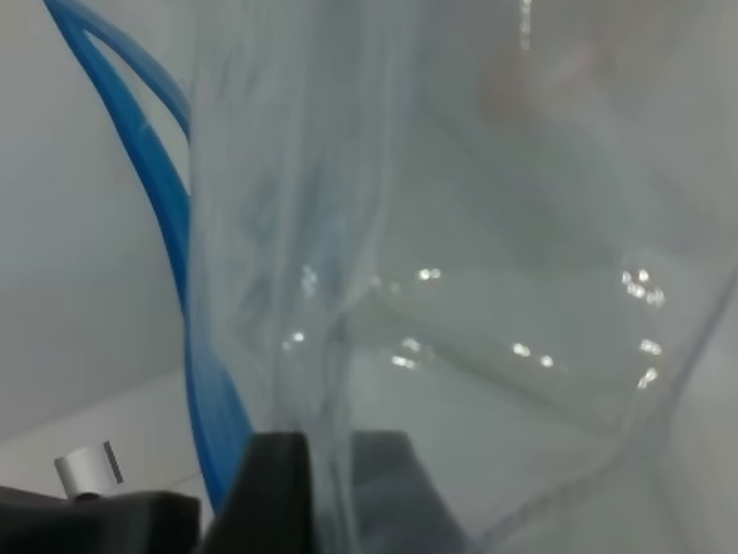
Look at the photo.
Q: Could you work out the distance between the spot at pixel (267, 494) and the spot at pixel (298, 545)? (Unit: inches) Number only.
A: 0.3
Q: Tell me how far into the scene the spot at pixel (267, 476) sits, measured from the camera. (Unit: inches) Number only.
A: 4.1
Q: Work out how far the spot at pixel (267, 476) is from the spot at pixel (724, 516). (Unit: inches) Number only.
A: 9.9
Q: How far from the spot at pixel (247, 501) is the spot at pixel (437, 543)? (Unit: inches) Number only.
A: 0.7
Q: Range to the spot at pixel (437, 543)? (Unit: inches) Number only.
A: 3.7
